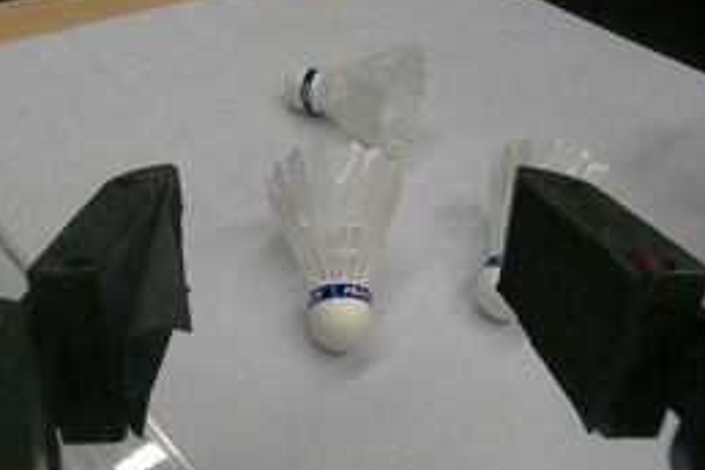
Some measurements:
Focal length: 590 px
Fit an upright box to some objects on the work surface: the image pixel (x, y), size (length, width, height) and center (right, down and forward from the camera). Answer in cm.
- white shuttlecock: [334, 209]; [6.6, 5.3, 5.5]; [-0.9, 0.9, 24.0] cm

